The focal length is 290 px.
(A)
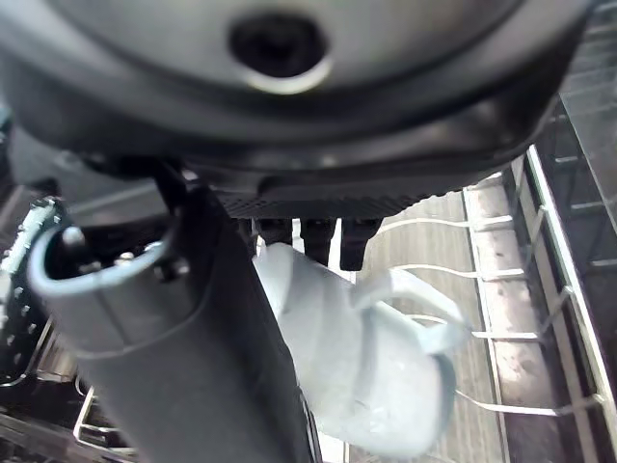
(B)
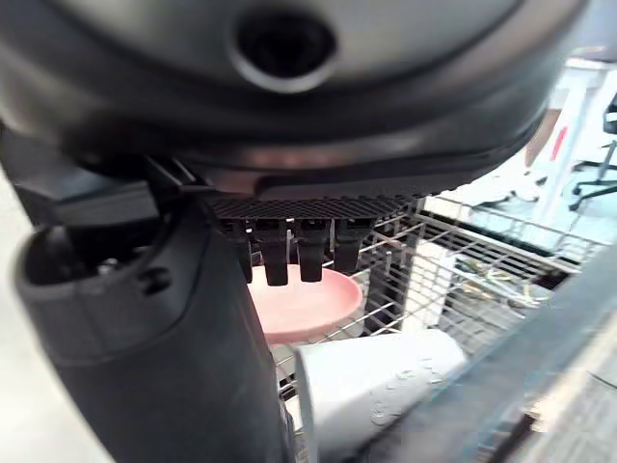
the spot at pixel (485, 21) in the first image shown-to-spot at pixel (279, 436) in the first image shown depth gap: 3.3 cm
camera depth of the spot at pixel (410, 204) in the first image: 8.9 cm
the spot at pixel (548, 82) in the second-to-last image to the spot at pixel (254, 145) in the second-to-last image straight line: 5.1 cm
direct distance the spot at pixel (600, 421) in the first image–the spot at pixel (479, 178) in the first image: 14.5 cm
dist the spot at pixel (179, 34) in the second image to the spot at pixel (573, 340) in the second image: 16.2 cm
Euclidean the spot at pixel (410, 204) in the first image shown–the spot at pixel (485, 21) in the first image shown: 5.4 cm
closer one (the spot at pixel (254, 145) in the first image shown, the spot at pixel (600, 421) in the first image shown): the spot at pixel (254, 145) in the first image shown
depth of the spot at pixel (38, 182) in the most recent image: 4.8 cm
